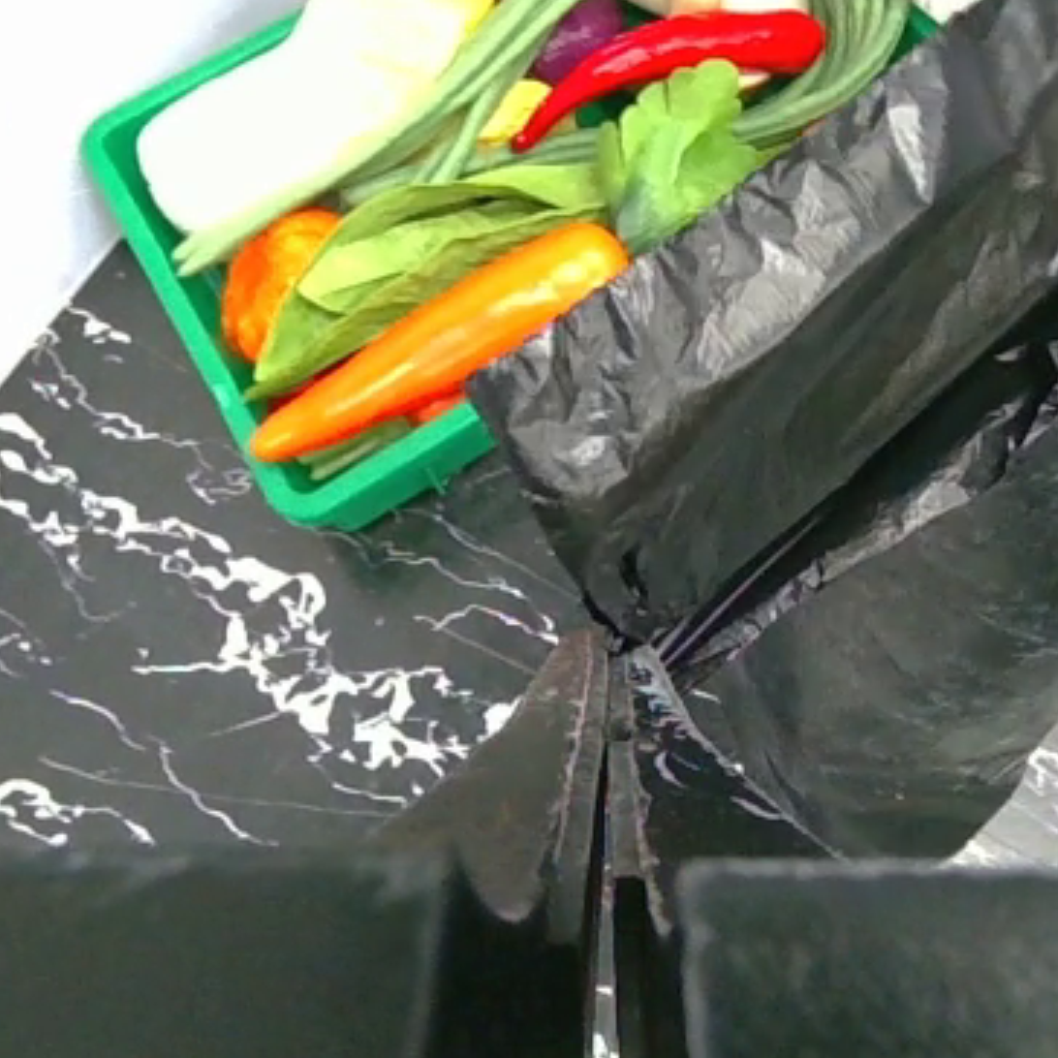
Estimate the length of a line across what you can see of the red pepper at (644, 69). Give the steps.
Actual size ≈ 13.9 cm
Endpoints: (546, 98), (817, 20)
Size in the image = √((817 − 546)² + (98 − 20)²) = 282 px
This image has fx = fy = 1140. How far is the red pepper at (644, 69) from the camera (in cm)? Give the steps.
Distance from the camera = focal length × actual size ÷ size in the image = 1140 × 13.9 ÷ 282 = 56.2 cm
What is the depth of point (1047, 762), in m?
0.467
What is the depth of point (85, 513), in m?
0.542
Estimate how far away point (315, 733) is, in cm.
49.7
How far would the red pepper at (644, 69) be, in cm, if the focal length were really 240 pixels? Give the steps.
Distance from the camera = focal length × actual size ÷ size in the image = 240 × 13.9 ÷ 282 = 11.8 cm
